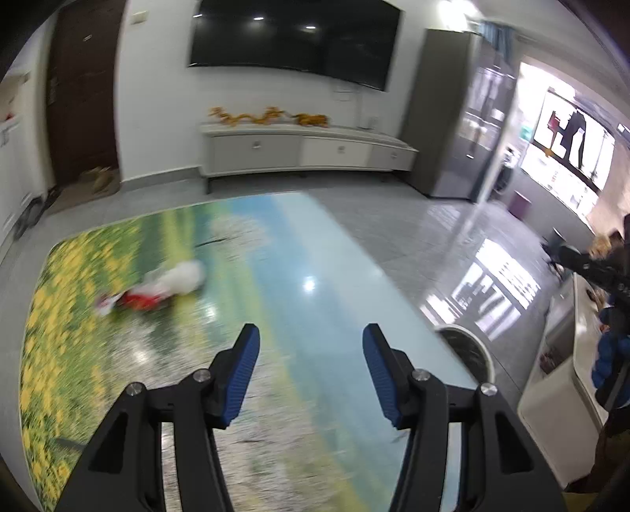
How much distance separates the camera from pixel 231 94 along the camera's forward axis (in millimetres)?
1238

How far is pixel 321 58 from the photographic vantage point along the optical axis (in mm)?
1238

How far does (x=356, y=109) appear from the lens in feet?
5.602

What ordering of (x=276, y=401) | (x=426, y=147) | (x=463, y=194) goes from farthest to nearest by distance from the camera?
(x=463, y=194) → (x=426, y=147) → (x=276, y=401)

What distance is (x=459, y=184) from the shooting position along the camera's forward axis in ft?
6.727

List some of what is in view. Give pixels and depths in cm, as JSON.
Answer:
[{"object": "red wrapper", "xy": [138, 301], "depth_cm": 22.9}, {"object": "crumpled white tissue", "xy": [183, 278], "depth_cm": 26.2}, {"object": "table", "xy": [339, 276], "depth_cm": 34.4}]

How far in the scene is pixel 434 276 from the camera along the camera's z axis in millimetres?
1161

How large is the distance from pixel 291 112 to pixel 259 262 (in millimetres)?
1626

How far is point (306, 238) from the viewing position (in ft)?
1.303

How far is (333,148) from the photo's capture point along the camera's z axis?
1582 millimetres

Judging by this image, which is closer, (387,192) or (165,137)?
(165,137)

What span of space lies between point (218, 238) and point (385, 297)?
26.7 centimetres

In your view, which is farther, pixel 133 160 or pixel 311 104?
pixel 311 104

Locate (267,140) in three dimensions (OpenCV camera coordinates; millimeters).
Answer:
(-265, -768, 1326)

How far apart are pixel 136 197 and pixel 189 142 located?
51.9cm

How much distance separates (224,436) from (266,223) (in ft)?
1.087

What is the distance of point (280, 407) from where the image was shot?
19.8 cm

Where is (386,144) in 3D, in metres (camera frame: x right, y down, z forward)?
(0.621, -1.001, 1.755)
